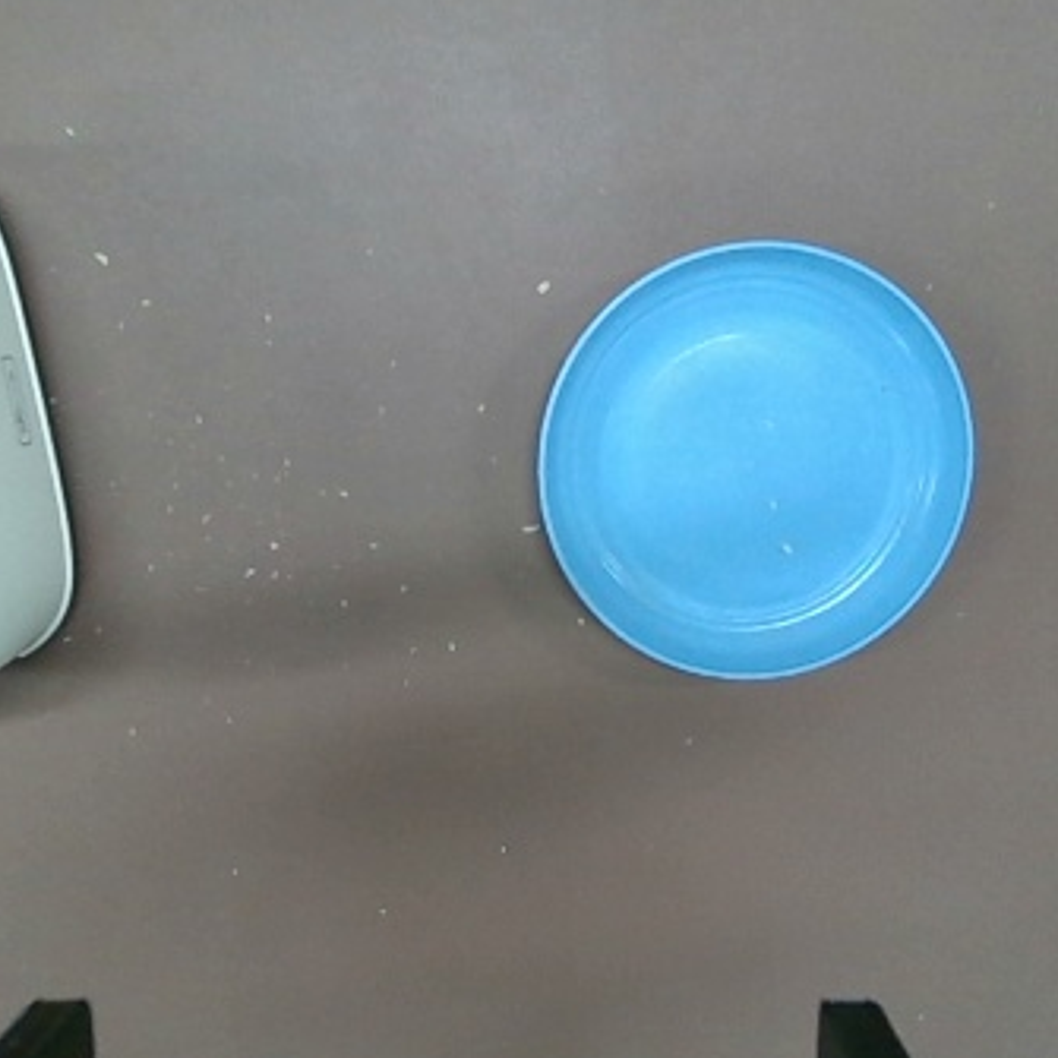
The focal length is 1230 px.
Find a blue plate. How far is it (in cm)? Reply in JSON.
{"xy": [753, 459], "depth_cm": 57.0}
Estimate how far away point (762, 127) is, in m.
0.546
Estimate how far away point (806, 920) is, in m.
0.625
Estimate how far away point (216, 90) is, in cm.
53.1
